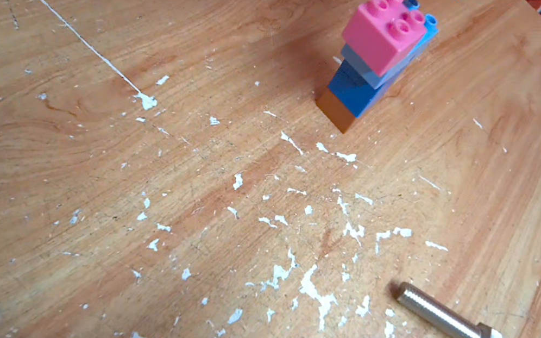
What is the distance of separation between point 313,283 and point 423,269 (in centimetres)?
8.7

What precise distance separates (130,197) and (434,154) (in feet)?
0.79

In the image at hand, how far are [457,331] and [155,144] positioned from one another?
0.21 m

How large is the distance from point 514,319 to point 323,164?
17.1 centimetres

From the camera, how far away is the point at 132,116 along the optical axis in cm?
23.1

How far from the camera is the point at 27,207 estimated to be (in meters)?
0.18

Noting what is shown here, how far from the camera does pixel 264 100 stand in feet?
0.90

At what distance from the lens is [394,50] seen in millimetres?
221

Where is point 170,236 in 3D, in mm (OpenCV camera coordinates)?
(-56, 36, 202)

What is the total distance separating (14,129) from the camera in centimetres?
20.2

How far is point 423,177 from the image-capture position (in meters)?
0.29

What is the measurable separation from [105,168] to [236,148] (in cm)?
8.1

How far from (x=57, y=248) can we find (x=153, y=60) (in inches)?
5.29

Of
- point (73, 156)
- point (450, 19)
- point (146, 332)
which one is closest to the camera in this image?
point (146, 332)

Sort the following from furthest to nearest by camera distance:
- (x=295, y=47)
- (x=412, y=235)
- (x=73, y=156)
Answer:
(x=295, y=47), (x=412, y=235), (x=73, y=156)

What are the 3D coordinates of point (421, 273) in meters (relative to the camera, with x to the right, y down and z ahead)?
(0.104, 0.067, 0.246)

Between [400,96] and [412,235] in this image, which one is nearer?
[412,235]

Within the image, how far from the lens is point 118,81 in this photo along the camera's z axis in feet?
0.79

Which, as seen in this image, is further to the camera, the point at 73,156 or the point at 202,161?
the point at 202,161

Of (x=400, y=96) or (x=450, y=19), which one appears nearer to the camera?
(x=400, y=96)

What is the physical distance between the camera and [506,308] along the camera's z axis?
257mm

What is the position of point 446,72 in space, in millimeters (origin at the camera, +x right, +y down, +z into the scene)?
(176, -90, 374)

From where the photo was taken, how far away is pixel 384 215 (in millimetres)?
260
